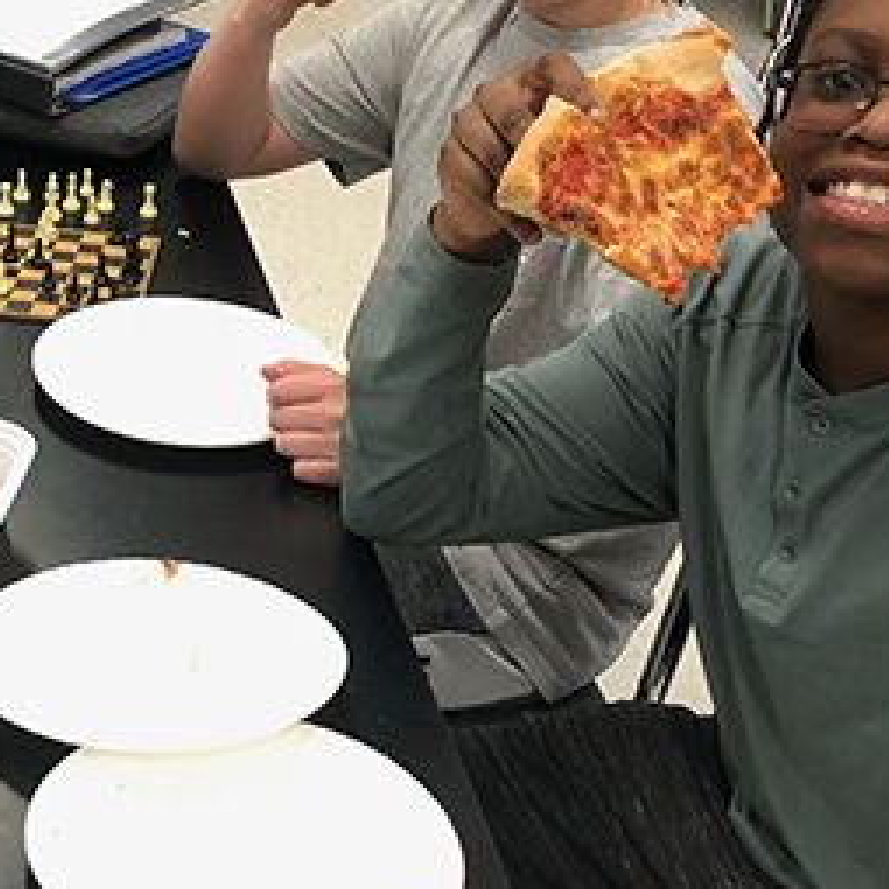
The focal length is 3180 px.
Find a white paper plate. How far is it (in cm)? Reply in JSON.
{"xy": [250, 859], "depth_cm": 170.1}
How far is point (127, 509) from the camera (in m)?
2.02
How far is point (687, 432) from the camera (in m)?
2.03
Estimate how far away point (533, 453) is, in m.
2.06
